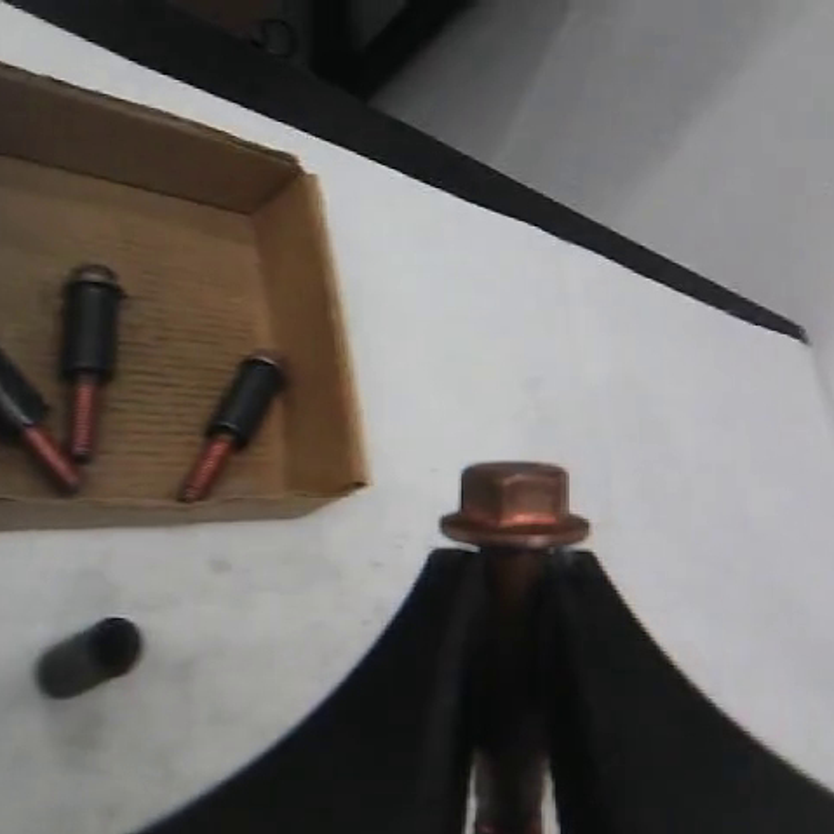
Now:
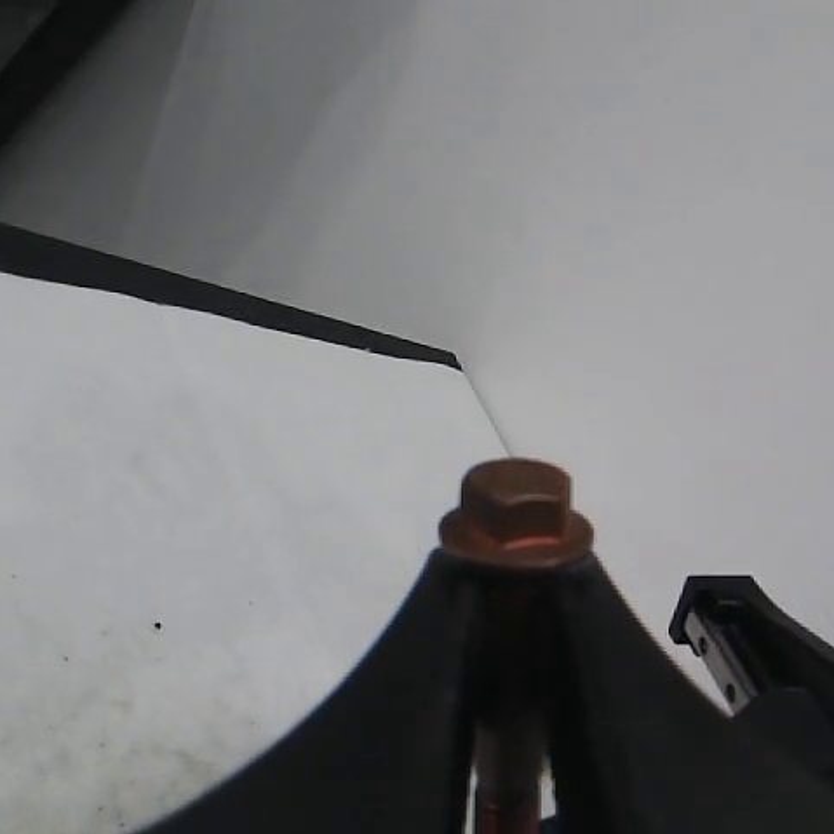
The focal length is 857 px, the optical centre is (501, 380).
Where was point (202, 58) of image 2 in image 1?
out of view
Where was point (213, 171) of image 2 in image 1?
[589, 106]
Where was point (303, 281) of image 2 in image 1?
[658, 228]
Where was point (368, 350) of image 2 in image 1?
[727, 312]
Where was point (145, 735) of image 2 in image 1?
hidden
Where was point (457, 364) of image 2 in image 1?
[802, 337]
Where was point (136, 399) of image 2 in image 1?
[534, 327]
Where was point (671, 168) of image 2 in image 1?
out of view
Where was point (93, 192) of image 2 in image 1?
[473, 113]
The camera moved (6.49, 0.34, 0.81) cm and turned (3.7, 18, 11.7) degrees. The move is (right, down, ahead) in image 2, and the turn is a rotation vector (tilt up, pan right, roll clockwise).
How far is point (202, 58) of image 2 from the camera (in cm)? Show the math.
In image 1: out of view, so can't triangulate
Depth by eye: about 116.8 cm
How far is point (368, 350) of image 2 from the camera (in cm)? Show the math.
In image 1: (727, 312)
Lens distortion: small
With the camera's turn undone = (727, 312) rotated by (-3.7, -18, -11.7) degrees = (442, 353)
Parallax in x = 442 - 368 = 74 px
Pixels from centre = 442 - 501 = -59 px
Depth = (focal length * move right - pixels from centre * move ahead) / parallax = (857 * 6.49 - (-59) * 0.81) / 74 = (5561.93 - (-47.79)) / 74 = 5609.72 / 74 = 75.8 cm
